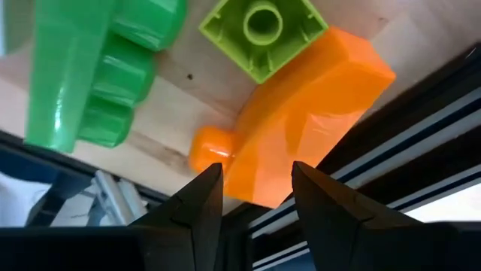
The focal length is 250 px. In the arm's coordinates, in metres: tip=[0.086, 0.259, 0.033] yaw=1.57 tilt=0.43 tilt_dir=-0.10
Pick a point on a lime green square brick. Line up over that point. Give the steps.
Lime green square brick: at (262, 30)
Spot straight below the gripper: (262, 155)
Gap right in the picture ≈ -0.003 m
Gap up in the picture ≈ 0.054 m
Picture right, in the arm's axes = (cos(yaw), sin(yaw)) = (cos(1.57), sin(1.57)) = (0.001, 1.000)
Picture up, in the arm's axes = (-sin(yaw), cos(yaw)) = (-1.000, 0.001)
Move = gap right × picture right + gap up × picture up = -0.003 × (0.001, 1.000) + 0.054 × (-1.000, 0.001) = (-0.054, -0.003) m
New position = tip + move = (0.086, 0.259) + (-0.054, -0.003) = (0.032, 0.256) m
Distance to move = √((-0.054)² + (-0.003)²) = 0.054 m
Lined up to begin with (within 0.02 m)? 0.054 ≥ 0.02, so no
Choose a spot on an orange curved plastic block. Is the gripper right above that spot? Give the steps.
Orange curved plastic block: at (301, 129)
Spot straight below the gripper: (262, 155)
Gap right in the picture ≈ 0.016 m
Gap up in the picture ≈ 0.017 m
Picture right, in the arm's axes = (cos(yaw), sin(yaw)) = (cos(1.57), sin(1.57)) = (0.001, 1.000)
Picture up, in the arm's axes = (-sin(yaw), cos(yaw)) = (-1.000, 0.001)
Move = gap right × picture right + gap up × picture up = 0.016 × (0.001, 1.000) + 0.017 × (-1.000, 0.001) = (-0.017, 0.016) m
New position = tip + move = (0.086, 0.259) + (-0.017, 0.016) = (0.069, 0.275) m
Distance to move = √((-0.017)² + 0.016²) = 0.023 m
Lined up (within 0.02 m)? 0.023 ≥ 0.02, so no
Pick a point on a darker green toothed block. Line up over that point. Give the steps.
Darker green toothed block: at (89, 68)
Spot straight below the gripper: (262, 155)
Gap right in the picture ≈ -0.066 m
Gap up in the picture ≈ 0.044 m
Picture right, in the arm's axes = (cos(yaw), sin(yaw)) = (cos(1.57), sin(1.57)) = (0.001, 1.000)
Picture up, in the arm's axes = (-sin(yaw), cos(yaw)) = (-1.000, 0.001)
Move = gap right × picture right + gap up × picture up = -0.066 × (0.001, 1.000) + 0.044 × (-1.000, 0.001) = (-0.044, -0.066) m
New position = tip + move = (0.086, 0.259) + (-0.044, -0.066) = (0.042, 0.193) m
Distance to move = √((-0.044)² + (-0.066)²) = 0.079 m
Lined up to begin with (within 0.02 m)? 0.079 ≥ 0.02, so no
